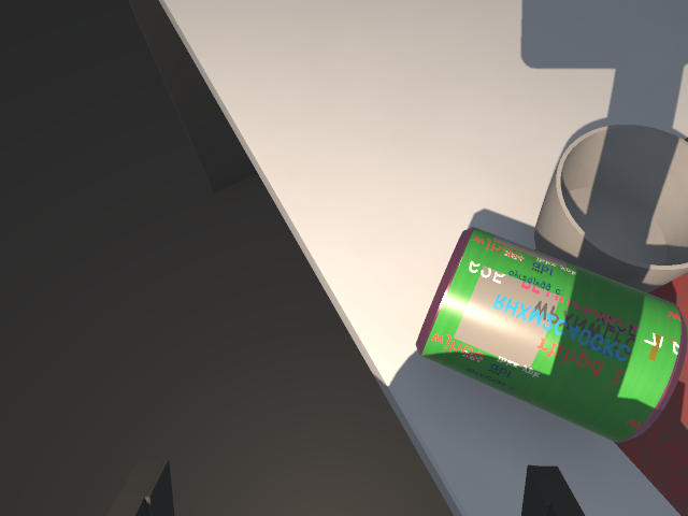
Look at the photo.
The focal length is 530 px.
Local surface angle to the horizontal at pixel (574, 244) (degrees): 86 deg
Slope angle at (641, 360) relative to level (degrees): 19 deg
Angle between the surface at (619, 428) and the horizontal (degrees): 74 deg
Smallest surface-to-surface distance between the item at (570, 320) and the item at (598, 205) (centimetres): 0.6 centimeters
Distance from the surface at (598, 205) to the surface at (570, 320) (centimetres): 13.6 centimeters
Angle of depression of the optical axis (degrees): 64 deg
